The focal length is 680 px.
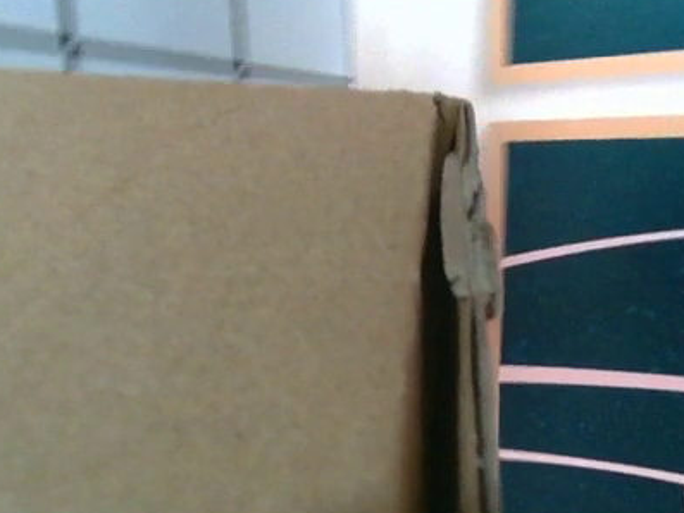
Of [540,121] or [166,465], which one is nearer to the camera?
[166,465]

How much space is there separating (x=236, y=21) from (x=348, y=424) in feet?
1.137

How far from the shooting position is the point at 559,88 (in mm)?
383

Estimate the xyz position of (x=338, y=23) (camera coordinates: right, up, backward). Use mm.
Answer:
(-1, 148, -453)

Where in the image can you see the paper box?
(448, 420)

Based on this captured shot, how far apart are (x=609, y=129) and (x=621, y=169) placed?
2.3 centimetres

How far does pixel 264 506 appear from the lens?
0.075 metres

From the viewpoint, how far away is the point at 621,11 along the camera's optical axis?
0.358 metres

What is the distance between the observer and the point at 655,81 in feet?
1.153

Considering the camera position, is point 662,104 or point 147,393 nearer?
point 147,393

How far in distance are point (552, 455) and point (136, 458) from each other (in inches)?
14.93

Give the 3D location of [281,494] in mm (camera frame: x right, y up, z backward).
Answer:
(-7, -27, -75)

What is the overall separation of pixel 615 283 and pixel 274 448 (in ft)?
1.112

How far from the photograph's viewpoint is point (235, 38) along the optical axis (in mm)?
386

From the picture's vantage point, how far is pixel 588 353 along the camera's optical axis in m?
0.388

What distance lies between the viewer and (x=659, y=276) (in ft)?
1.178

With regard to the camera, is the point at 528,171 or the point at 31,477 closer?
the point at 31,477

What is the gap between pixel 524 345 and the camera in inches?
16.22
